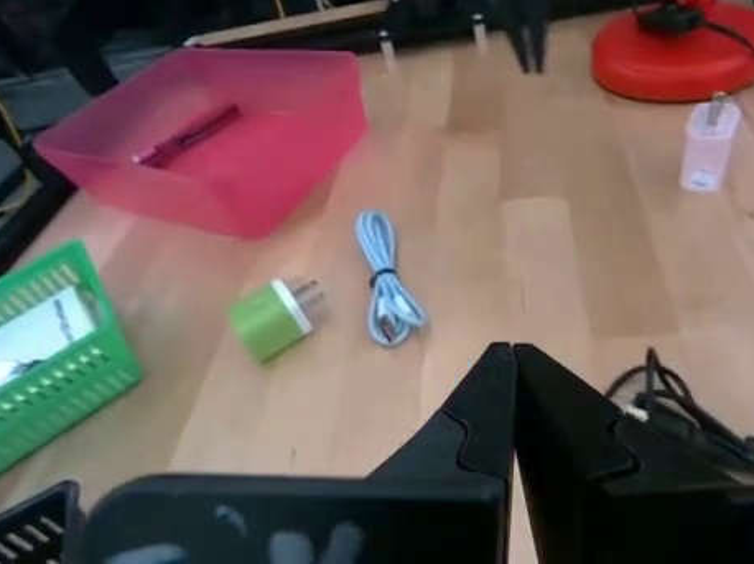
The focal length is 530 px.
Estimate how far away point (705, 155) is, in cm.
33.9
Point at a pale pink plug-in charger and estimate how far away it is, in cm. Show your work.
Location: (713, 122)
Endpoints: (696, 190), (720, 95)
Apparent size = √((720 - 696)² + (190 - 95)²) = 98 px
Actual size ≈ 6.2 cm
Depth = focal length · actual size / apparent size = 530 · 6.2 / 98 = 33.5 cm
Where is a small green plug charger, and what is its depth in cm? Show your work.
Location: (270, 323)
Endpoints: (240, 338), (320, 290)
Apparent size = √((320 - 240)² + (338 - 290)²) = 93 px
Actual size ≈ 5.5 cm
Depth = focal length · actual size / apparent size = 530 · 5.5 / 93 = 31.3 cm
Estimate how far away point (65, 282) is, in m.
0.367
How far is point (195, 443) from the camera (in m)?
0.293
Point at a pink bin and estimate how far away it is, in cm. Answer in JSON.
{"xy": [274, 97], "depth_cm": 54.7}
